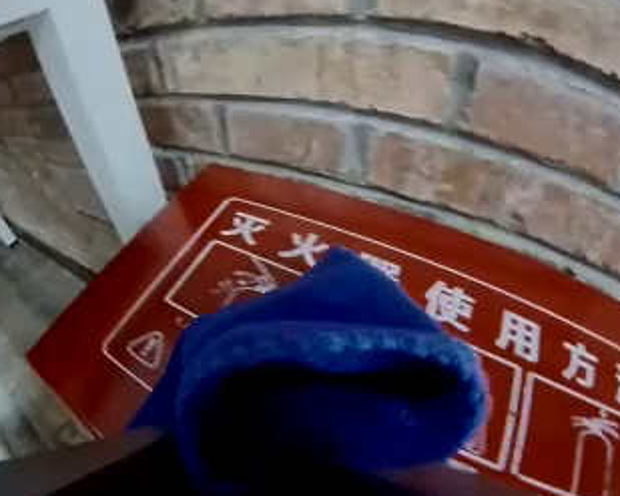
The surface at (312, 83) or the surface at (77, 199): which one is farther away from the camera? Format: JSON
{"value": "surface at (77, 199)"}
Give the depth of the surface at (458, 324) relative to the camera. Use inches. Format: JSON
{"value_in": 5.7}
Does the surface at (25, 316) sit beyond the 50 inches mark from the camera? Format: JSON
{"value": false}
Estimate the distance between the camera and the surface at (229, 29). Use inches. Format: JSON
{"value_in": 7.8}
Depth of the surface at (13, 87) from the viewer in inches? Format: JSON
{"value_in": 12.6}
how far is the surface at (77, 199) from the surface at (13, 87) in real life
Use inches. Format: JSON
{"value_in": 9.7}
